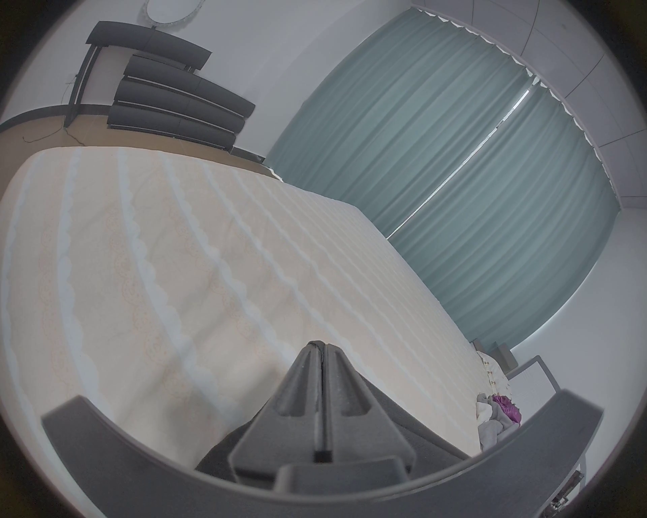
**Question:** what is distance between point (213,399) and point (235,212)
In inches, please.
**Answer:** approximately 10.2 in

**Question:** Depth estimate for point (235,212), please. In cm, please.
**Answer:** approximately 26.6 cm

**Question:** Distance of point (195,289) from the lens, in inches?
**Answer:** approximately 5.6 in

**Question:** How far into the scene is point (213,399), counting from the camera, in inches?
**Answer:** approximately 3.7 in

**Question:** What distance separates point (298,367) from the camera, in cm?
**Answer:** approximately 7.1 cm

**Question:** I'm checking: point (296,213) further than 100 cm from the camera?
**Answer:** no

